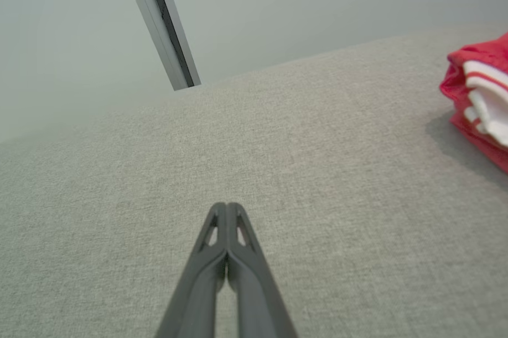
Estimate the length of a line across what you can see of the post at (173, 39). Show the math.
True size ≈ 7.0 cm
Endpoints: (155, 46), (185, 36)
Size in the image = √((185 - 155)² + (46 - 36)²) = 32 px
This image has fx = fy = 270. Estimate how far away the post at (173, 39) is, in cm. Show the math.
Depth = focal length · true size / size in the image = 270 · 7.0 / 32 = 59.1 cm
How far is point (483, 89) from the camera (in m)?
0.14
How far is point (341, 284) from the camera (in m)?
0.13
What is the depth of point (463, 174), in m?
0.15
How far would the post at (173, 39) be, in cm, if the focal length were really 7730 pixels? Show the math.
Depth = focal length · true size / size in the image = 7730 · 7.0 / 32 = 1690.9 cm
